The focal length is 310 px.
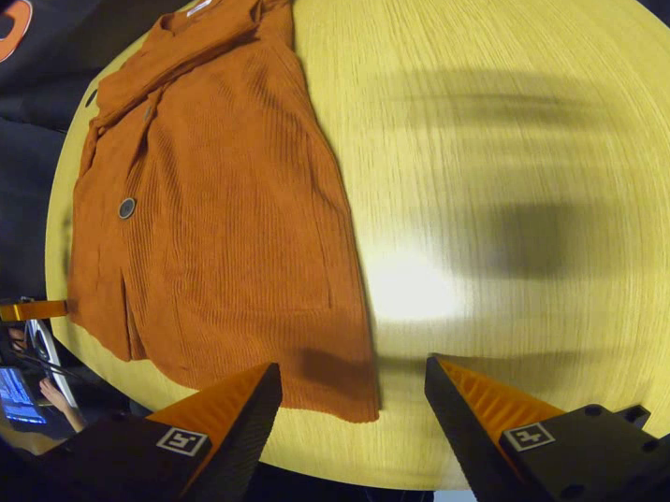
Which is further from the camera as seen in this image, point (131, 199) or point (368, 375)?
point (131, 199)

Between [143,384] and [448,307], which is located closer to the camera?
[448,307]

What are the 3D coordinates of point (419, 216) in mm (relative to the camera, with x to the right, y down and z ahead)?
(45, -21, 155)

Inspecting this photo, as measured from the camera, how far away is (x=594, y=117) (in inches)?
4.31

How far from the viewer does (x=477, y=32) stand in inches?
5.54

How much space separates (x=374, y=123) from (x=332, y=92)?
4.8 cm

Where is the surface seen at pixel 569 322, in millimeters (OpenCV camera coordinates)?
(120, 45, 116)

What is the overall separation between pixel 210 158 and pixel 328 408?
219 millimetres

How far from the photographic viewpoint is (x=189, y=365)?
0.21m

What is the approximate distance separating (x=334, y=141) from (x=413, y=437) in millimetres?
218

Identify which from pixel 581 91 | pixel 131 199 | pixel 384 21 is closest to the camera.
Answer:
pixel 581 91

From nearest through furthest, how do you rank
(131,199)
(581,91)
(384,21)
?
(581,91)
(384,21)
(131,199)

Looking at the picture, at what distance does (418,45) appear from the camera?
0.16 meters

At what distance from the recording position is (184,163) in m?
0.22

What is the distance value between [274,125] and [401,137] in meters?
0.09

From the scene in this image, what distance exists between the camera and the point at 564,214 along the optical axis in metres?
0.12

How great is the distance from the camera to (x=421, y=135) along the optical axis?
15.7 cm

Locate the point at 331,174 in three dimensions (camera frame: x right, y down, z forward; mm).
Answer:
(-2, -51, 171)

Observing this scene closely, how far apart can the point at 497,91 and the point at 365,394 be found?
21.8cm

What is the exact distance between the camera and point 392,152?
0.536 ft

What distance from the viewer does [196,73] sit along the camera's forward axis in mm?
240

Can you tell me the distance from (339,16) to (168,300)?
0.32m

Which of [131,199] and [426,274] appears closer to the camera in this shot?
[426,274]
